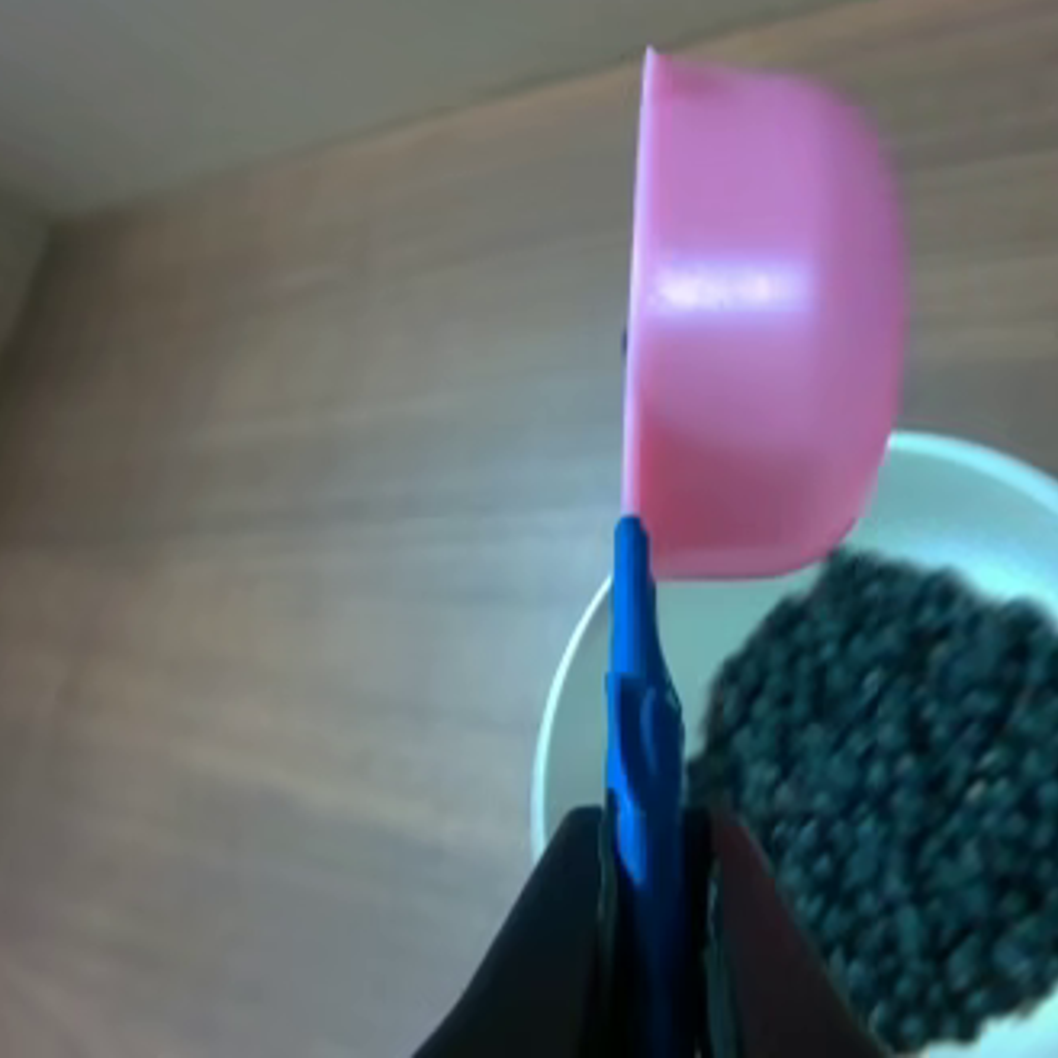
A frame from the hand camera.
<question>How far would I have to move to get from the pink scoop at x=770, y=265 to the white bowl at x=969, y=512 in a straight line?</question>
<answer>about 7 inches</answer>
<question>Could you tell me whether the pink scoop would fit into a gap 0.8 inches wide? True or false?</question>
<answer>false</answer>
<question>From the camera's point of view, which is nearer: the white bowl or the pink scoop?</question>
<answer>the pink scoop</answer>
